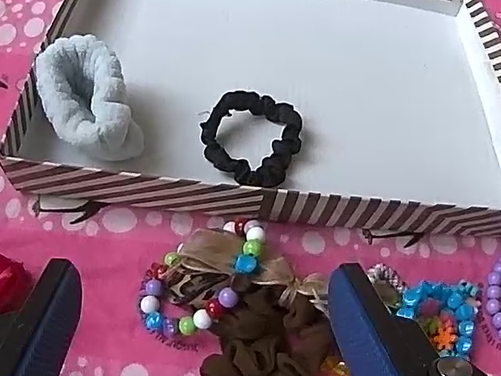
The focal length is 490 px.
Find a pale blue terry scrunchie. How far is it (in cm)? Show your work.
Position in the image: (89, 103)
Edges: (44, 115), (127, 88)
Span in the image = sqrt((127 - 44)^2 + (115 - 88)^2) = 87 px
Actual span ≈ 5.0 cm
Depth = focal length * actual span / span in the image = 490 * 5.0 / 87 = 28.2 cm
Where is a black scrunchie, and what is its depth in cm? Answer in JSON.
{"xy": [253, 138], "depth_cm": 31.1}
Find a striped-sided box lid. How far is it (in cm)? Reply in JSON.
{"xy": [273, 203], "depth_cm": 25.8}
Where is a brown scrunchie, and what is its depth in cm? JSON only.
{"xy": [261, 367], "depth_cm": 21.4}
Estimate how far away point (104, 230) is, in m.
0.274
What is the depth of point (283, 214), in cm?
26.6
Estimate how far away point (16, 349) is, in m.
0.081
